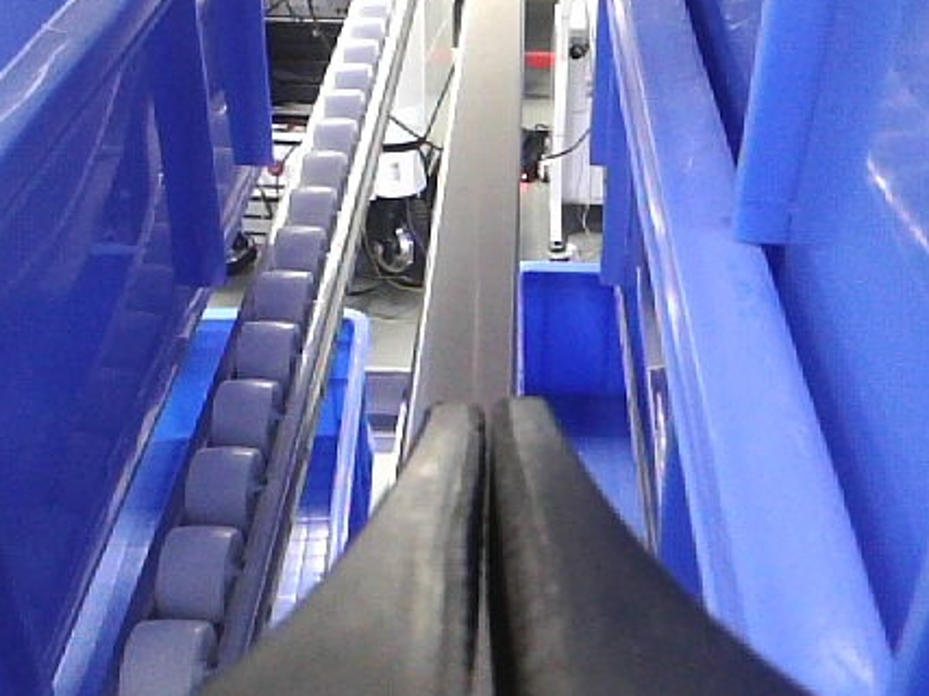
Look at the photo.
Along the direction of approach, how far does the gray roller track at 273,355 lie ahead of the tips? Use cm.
30.4
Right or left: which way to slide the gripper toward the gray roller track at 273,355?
left
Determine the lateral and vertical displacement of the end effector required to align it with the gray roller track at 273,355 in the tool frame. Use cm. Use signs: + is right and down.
-8.8, 15.1
